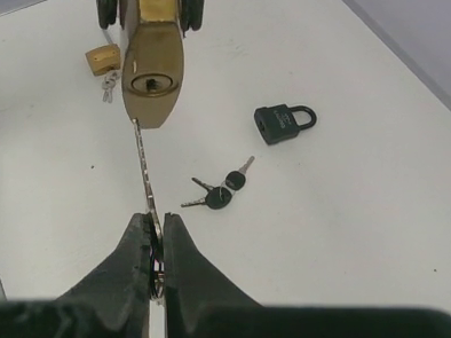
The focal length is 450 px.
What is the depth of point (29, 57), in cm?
75.1
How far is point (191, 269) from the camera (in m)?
0.10
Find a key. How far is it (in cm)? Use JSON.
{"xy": [236, 178], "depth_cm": 62.8}
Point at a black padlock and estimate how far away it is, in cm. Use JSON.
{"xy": [277, 124], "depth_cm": 64.7}
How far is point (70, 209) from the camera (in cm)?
61.7
